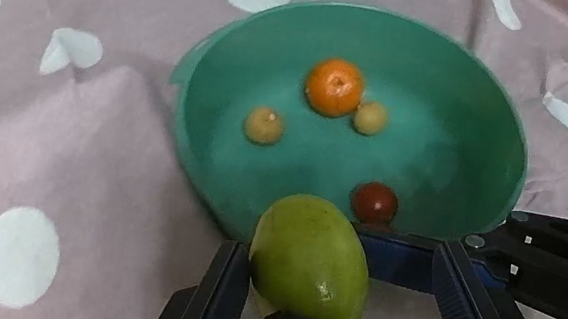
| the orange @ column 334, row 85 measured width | 0.043 meters |
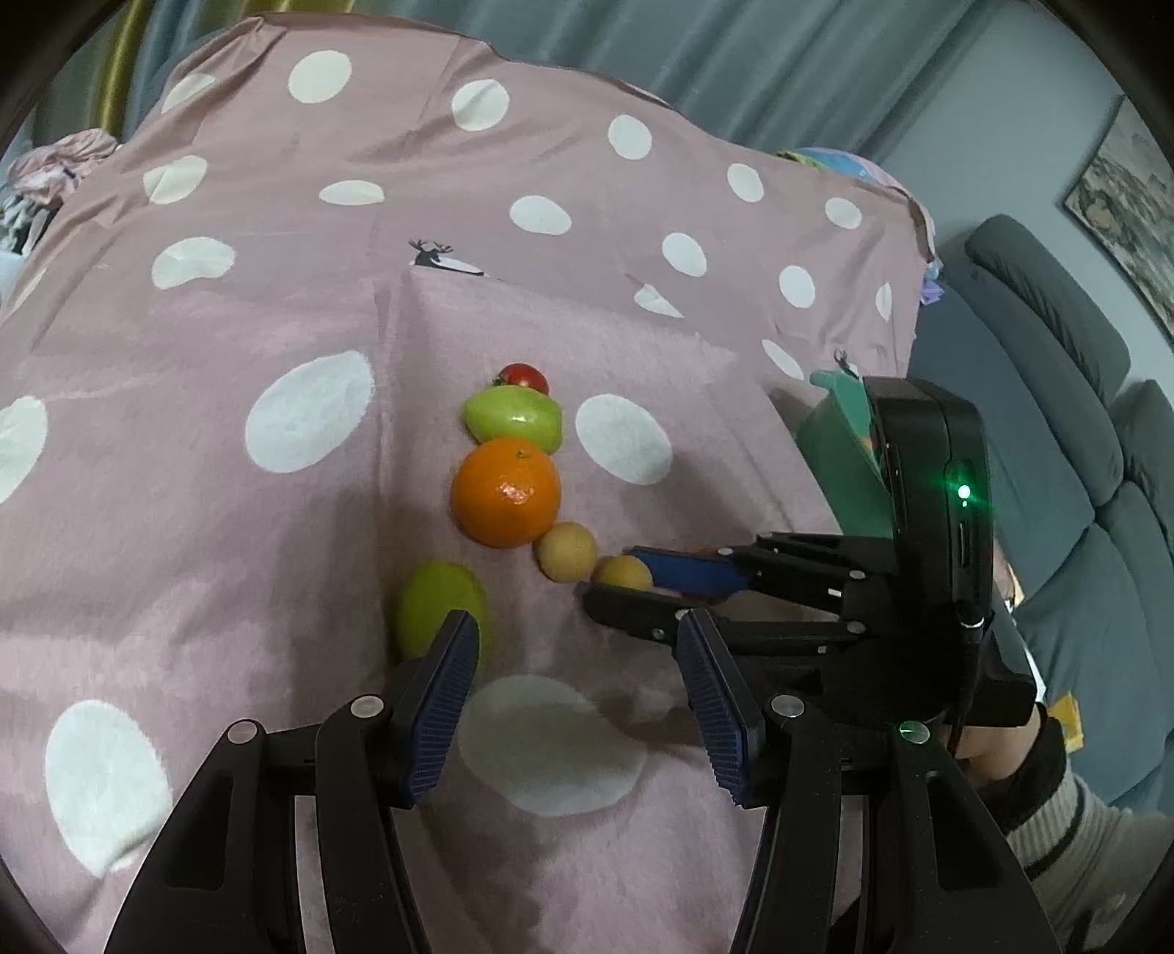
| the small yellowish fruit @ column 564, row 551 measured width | 0.027 meters |
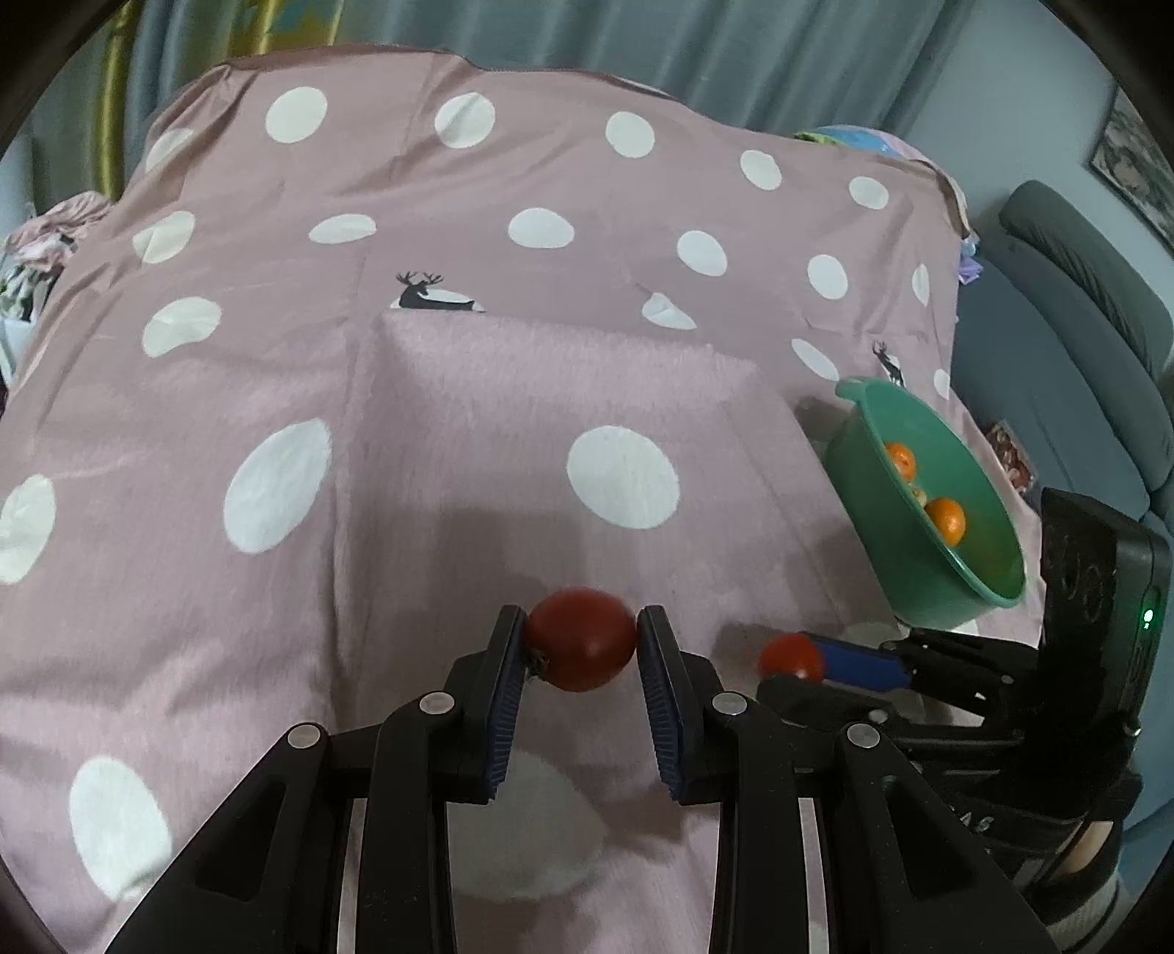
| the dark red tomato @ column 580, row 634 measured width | 0.028 meters |
